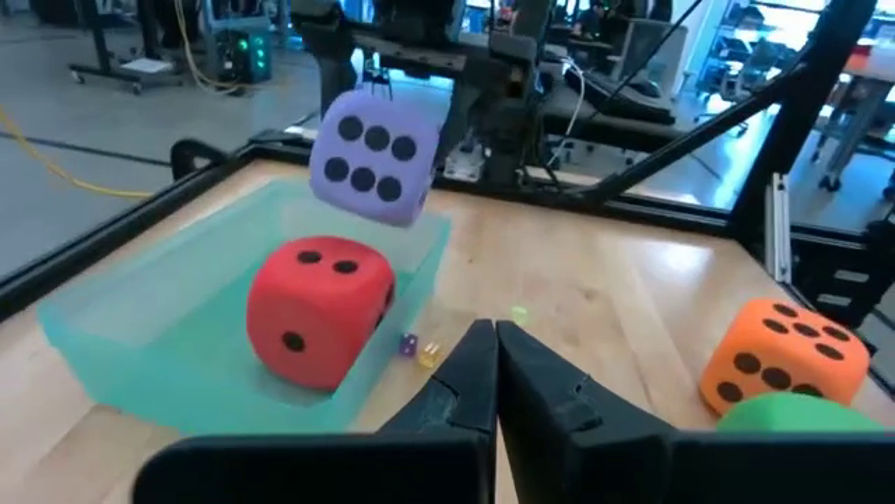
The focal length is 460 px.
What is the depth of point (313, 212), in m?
0.463
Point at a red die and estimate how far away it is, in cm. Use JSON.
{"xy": [322, 293], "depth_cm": 28.0}
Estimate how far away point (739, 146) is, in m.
4.083
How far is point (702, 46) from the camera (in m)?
4.121
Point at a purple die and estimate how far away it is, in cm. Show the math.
Position in the image: (378, 137)
Endpoints: (317, 138), (431, 176)
Apparent size = sqrt((431 - 317)^2 + (176 - 138)^2) = 120 px
Actual size: about 8.1 cm
Depth = focal length * actual size / apparent size = 460 * 8.1 / 120 = 31.1 cm
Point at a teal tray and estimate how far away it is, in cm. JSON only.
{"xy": [144, 322], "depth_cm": 33.5}
